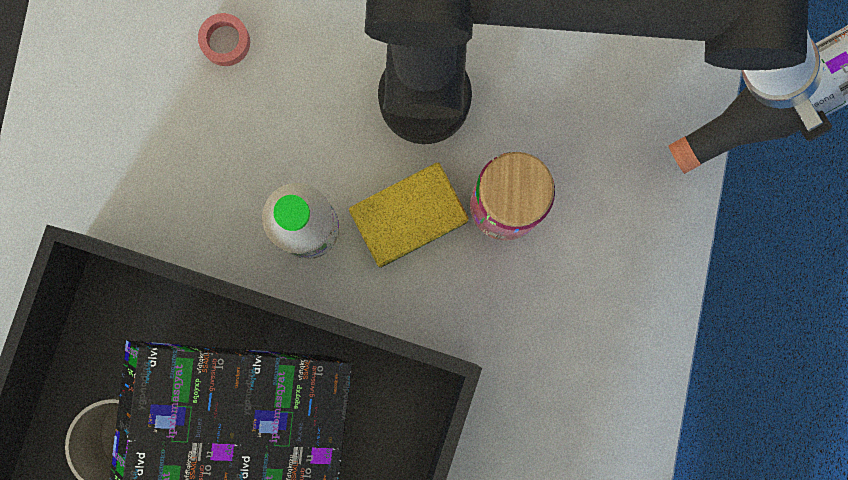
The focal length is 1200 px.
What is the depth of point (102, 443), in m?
1.144
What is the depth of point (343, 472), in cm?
114.7
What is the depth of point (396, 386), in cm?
115.3
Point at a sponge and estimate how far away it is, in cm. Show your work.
Position in the image: (408, 214)
Edges: (363, 238), (454, 191)
Apparent size = sqrt((454 - 363)^2 + (238 - 191)^2) = 102 px
Physical size: about 9.8 cm
Distance = focal length * physical size / apparent size = 1200 * 9.8 / 102 = 115.3 cm
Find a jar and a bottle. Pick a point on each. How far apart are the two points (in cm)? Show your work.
Jar: pixel (512, 195), depth: about 102.1 cm
Bottle: pixel (300, 221), depth: about 100.9 cm
Difference across the image: about 18.1 cm
Depth difference = 102.1 - 100.9 = 1.2 cm
Total distance = sqrt(difference across the image^2 + depth difference^2) = sqrt(18.1^2 + 1.2^2) = 18.1 cm
